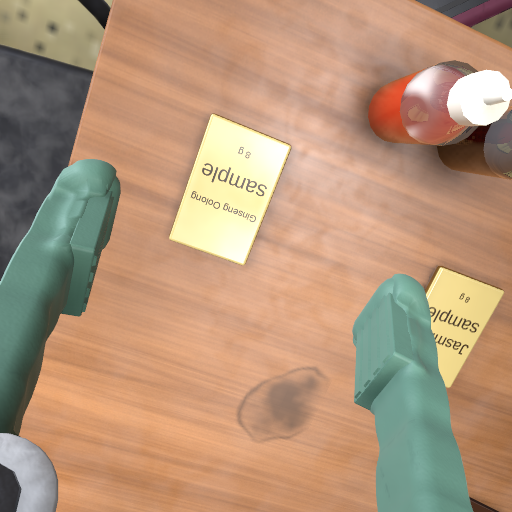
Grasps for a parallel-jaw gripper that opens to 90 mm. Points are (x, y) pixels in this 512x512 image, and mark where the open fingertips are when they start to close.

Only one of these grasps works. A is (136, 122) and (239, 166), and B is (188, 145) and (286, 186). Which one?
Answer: B

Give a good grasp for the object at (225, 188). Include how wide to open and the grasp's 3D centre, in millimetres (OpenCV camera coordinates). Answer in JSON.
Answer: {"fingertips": [[177, 173], [278, 211]], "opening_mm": 90, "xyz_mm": [-22, -53, 346]}

